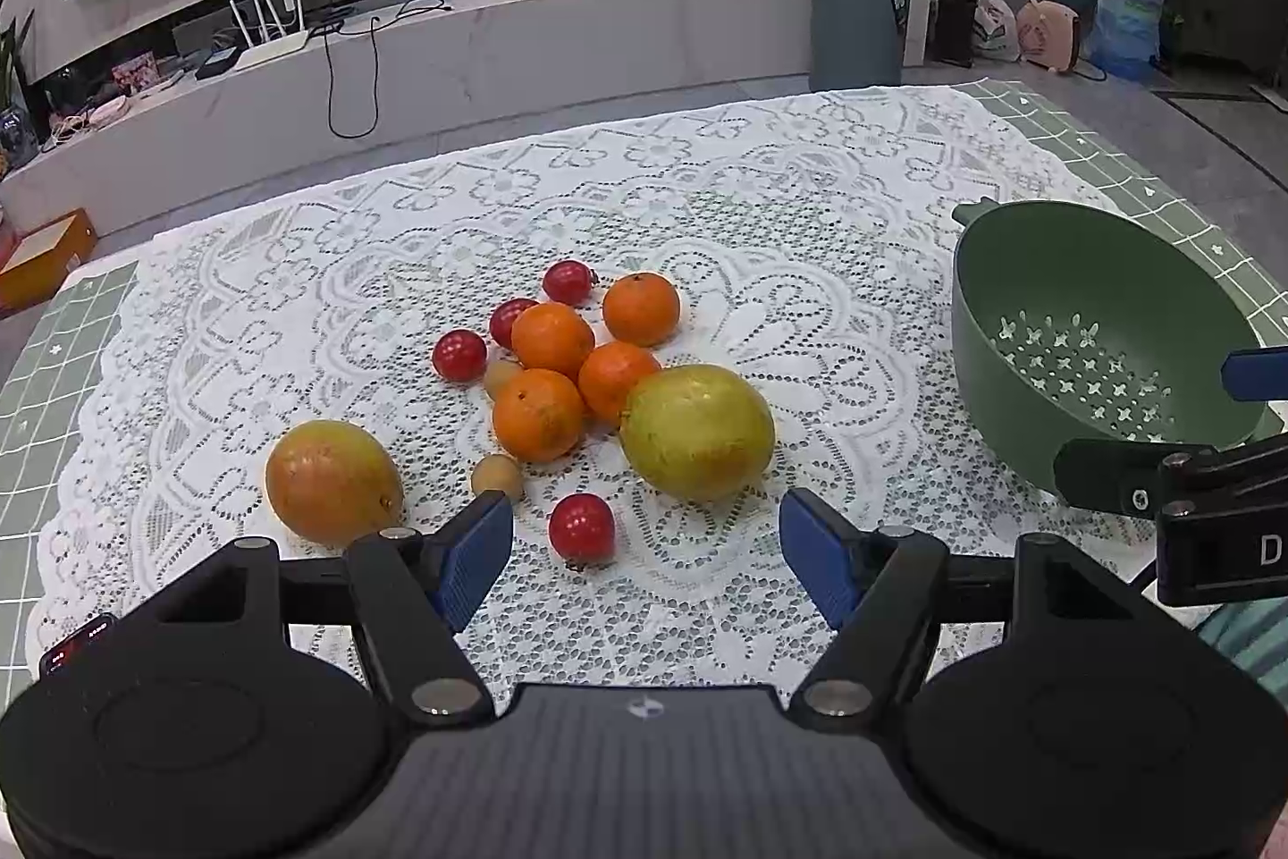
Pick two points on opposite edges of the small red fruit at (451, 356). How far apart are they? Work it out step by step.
Real span ≈ 3.2 cm
Opposite edges: (432, 356), (486, 356)
Span in pixels = 486 - 432 = 54 px
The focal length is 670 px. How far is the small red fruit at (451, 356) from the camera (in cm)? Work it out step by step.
Distance = focal length * real span / span in pixels = 670 * 3.2 / 54 = 39.7 cm
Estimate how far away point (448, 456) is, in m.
0.34
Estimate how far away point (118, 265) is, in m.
0.53
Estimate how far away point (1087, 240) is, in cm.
35.1
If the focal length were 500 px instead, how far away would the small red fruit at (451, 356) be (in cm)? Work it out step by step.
Distance = focal length * real span / span in pixels = 500 * 3.2 / 54 = 29.6 cm
